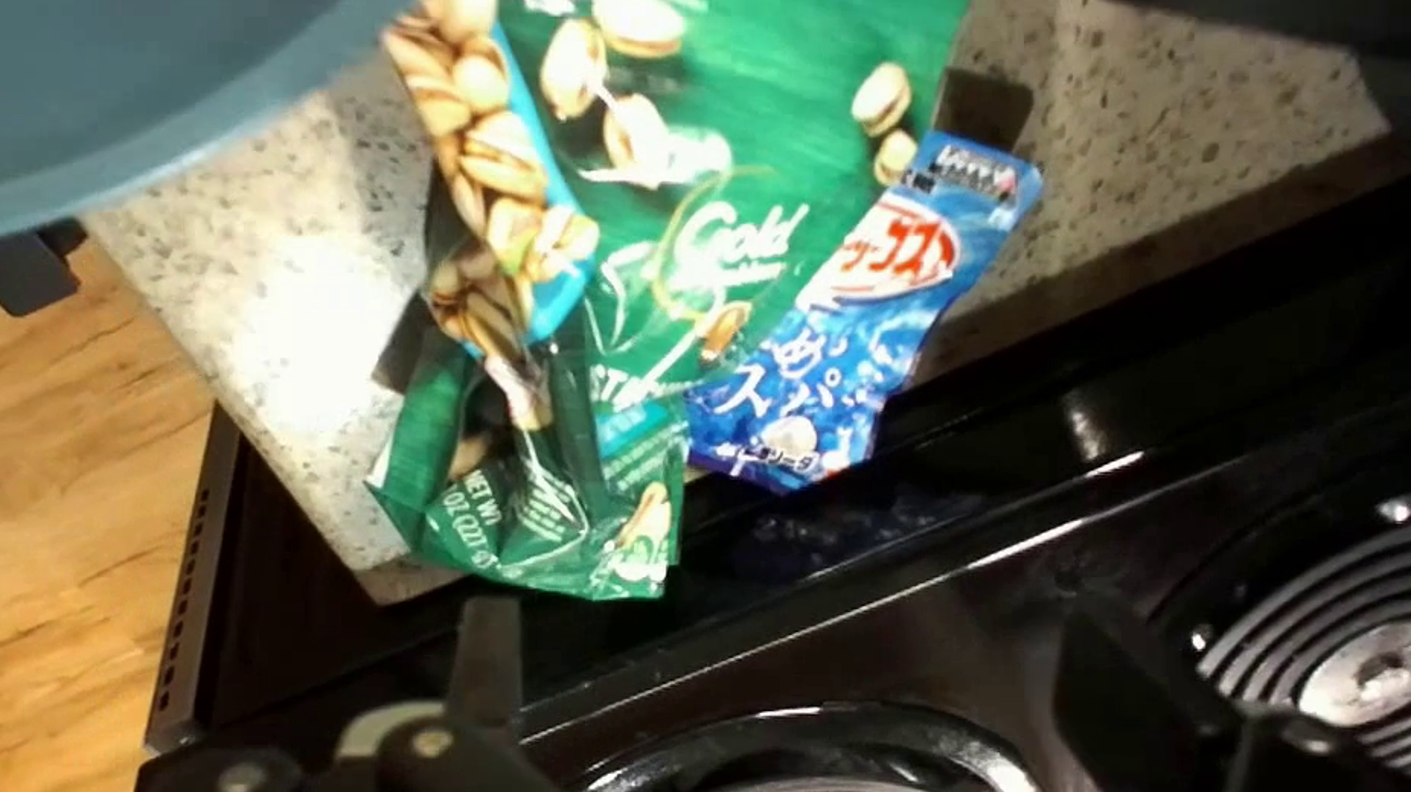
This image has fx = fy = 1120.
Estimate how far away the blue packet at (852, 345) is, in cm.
30.8
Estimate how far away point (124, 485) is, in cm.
135.1
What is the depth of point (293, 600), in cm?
42.9
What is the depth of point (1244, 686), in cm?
38.3
